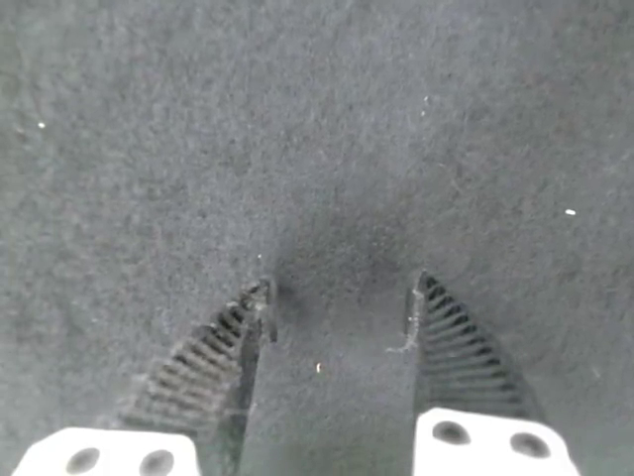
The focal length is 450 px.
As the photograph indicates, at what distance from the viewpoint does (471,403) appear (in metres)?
0.088

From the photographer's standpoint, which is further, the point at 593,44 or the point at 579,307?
the point at 579,307

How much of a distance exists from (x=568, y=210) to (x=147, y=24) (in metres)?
0.120

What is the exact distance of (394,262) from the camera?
0.126 meters

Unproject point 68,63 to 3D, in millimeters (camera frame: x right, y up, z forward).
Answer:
(-57, 39, 106)

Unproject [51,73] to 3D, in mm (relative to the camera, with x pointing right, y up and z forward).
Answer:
(-61, 37, 106)

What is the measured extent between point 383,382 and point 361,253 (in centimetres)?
4.2

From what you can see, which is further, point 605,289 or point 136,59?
point 605,289

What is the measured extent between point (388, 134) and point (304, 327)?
0.058 meters

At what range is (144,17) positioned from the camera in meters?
0.105

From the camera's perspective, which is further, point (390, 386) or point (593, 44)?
point (390, 386)

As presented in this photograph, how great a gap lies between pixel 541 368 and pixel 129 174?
0.434ft

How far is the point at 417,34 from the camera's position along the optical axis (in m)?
0.111

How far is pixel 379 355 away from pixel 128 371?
0.237 ft

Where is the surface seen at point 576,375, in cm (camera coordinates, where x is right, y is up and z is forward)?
(8.3, -4.5, 14.1)

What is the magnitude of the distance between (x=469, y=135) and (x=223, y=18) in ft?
0.223

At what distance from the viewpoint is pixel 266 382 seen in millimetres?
132

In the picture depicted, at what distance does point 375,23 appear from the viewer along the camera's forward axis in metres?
0.109

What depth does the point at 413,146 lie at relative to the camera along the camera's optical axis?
118mm

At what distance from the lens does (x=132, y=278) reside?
0.121 meters

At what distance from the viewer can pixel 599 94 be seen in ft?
0.388
